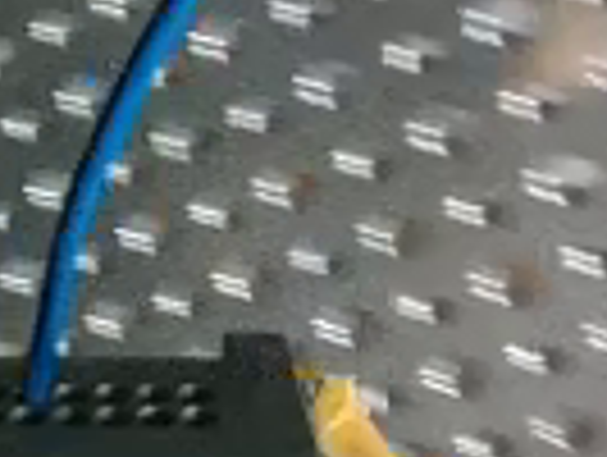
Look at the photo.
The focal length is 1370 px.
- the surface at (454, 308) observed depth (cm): 24.5
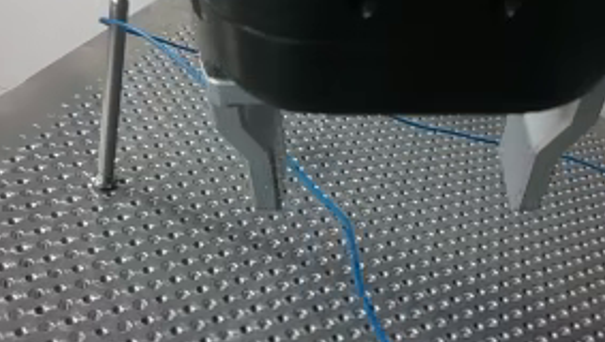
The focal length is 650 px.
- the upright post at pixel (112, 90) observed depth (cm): 47.0
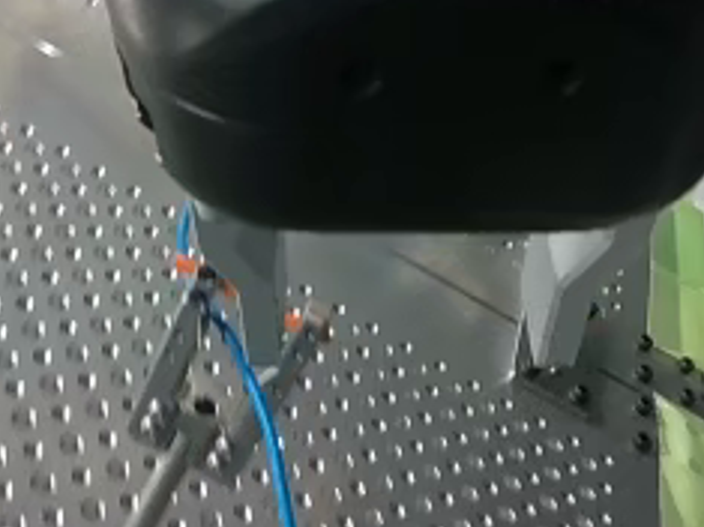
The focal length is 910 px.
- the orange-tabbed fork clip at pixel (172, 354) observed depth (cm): 21.3
